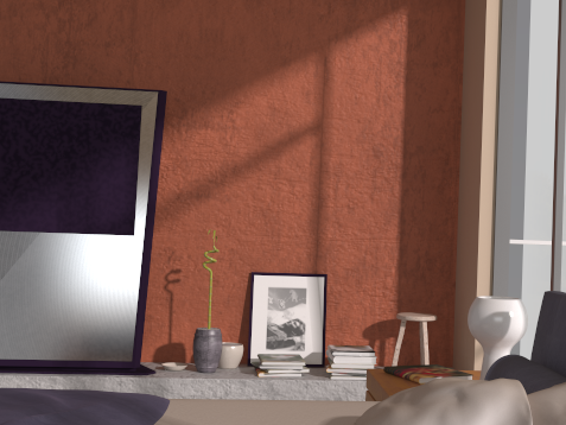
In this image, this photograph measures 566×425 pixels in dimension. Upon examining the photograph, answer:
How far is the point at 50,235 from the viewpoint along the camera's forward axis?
5960mm

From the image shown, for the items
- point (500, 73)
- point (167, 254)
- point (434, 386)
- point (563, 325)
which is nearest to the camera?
point (434, 386)

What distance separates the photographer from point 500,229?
5911 millimetres

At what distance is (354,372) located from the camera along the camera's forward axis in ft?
19.5

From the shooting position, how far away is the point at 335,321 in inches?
255

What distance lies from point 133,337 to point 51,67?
1.71m

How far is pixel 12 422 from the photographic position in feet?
9.27

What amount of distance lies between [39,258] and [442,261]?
2372 mm

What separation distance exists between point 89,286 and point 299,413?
112 inches

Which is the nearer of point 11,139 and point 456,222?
point 11,139

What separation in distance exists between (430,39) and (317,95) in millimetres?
795

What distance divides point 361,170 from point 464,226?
0.72 meters

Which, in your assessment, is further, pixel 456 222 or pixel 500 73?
pixel 456 222

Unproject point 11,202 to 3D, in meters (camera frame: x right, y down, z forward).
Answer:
(-1.48, -0.06, 5.96)

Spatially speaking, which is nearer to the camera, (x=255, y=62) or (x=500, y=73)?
(x=500, y=73)

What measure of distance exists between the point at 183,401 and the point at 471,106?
3.33 metres

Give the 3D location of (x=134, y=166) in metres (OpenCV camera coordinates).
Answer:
(-0.82, -0.26, 6.00)

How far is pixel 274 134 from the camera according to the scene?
6.46 metres

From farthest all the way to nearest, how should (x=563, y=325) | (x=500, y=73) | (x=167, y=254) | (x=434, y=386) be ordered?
(x=167, y=254)
(x=500, y=73)
(x=563, y=325)
(x=434, y=386)

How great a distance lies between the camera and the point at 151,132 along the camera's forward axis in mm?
6024

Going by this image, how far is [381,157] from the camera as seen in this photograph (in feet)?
21.3

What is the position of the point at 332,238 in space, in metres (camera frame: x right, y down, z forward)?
(0.31, 0.16, 6.47)

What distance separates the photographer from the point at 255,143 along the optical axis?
6.45 metres
